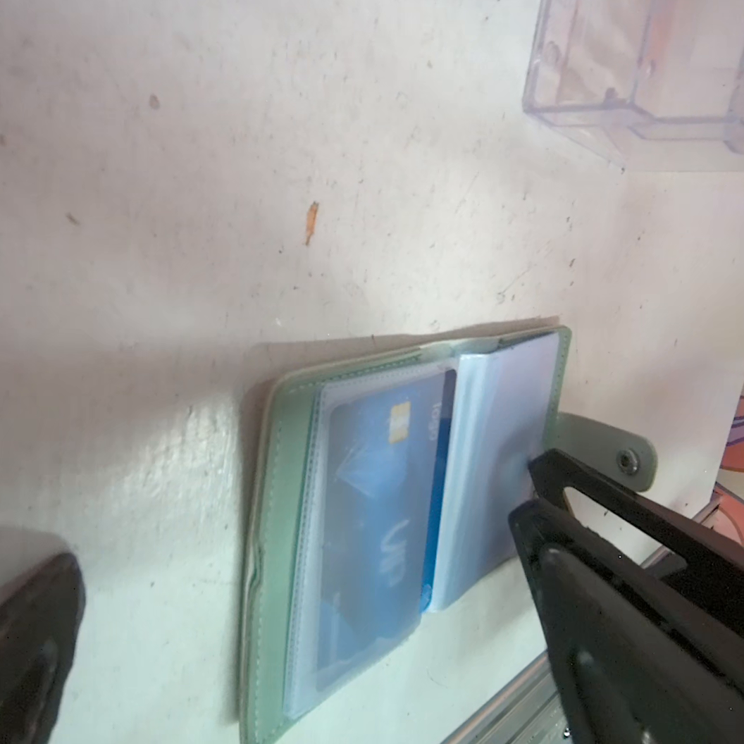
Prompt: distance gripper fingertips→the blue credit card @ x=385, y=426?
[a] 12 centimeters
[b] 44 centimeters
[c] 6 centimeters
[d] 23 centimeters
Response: [c]

